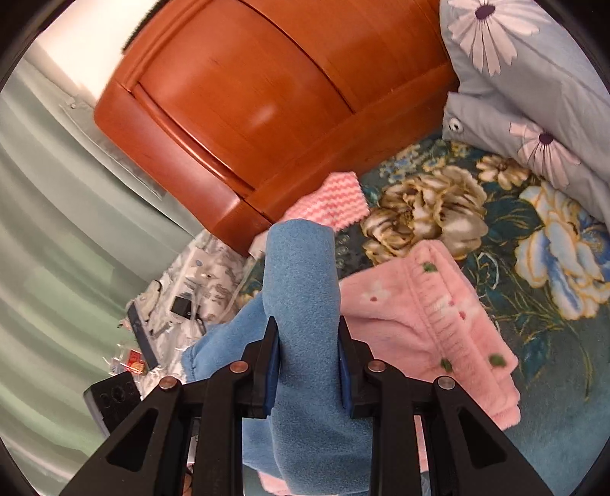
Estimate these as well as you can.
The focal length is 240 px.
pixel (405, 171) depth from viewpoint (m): 0.373
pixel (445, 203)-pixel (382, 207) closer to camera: pixel (445, 203)
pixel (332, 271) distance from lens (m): 0.136
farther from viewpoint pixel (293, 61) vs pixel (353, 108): pixel (353, 108)
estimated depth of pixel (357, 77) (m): 0.307
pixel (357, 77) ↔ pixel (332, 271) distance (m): 0.376
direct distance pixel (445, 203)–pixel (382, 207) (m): 0.110
